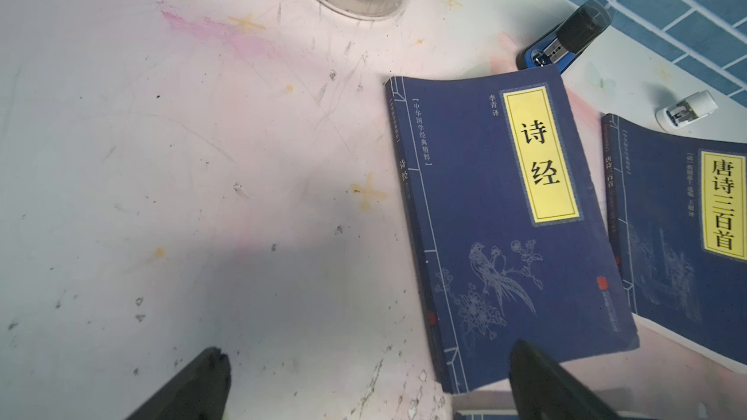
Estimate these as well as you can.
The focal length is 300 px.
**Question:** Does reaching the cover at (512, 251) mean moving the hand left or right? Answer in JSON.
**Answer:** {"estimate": "right"}

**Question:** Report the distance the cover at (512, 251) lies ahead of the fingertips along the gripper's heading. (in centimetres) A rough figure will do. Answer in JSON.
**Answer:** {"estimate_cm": 9}

